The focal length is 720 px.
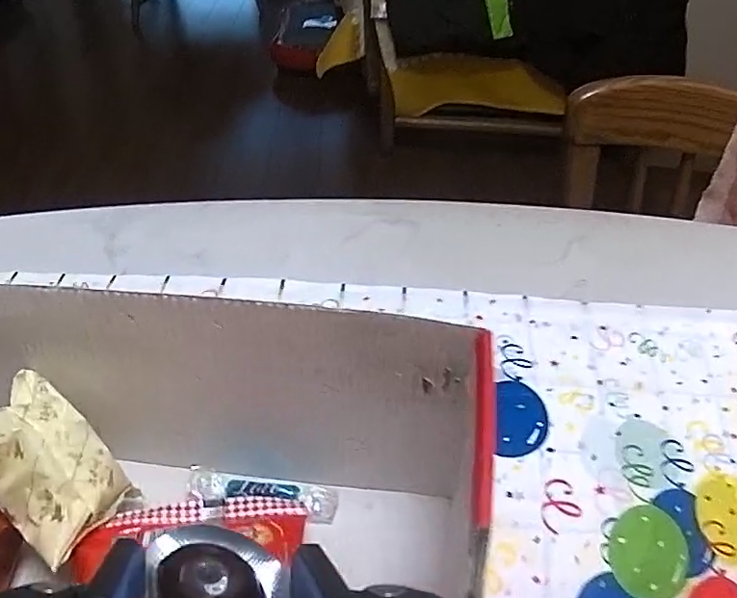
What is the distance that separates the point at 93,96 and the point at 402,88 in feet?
4.105

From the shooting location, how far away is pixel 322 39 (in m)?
2.498

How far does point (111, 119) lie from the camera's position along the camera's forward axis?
2298 millimetres

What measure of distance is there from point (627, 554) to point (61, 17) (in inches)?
149.74

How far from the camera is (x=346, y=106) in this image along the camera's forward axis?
90.96 inches

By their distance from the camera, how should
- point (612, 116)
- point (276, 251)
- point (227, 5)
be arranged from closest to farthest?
point (276, 251) → point (612, 116) → point (227, 5)

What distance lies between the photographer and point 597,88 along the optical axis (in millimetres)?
679

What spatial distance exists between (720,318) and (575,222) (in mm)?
131

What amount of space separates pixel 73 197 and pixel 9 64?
1.444 meters

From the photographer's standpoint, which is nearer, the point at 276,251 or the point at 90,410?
the point at 90,410

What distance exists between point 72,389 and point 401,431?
153mm

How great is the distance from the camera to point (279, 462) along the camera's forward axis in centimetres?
32.8

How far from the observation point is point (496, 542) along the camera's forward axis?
315 millimetres

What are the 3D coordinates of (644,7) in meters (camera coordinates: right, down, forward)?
(0.742, -0.760, 1.662)

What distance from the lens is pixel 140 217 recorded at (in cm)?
51.7

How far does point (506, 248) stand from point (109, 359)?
287 mm

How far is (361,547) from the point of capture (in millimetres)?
311

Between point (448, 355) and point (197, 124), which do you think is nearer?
point (448, 355)

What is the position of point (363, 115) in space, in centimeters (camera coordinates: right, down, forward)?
(-0.1, -58.8, 225.6)

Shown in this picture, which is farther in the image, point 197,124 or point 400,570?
point 197,124

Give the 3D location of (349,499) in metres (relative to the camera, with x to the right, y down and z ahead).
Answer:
(-0.008, 0.094, 0.330)

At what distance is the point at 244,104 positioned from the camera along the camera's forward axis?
7.722 ft

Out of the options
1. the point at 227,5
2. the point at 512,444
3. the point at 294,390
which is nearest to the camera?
the point at 294,390
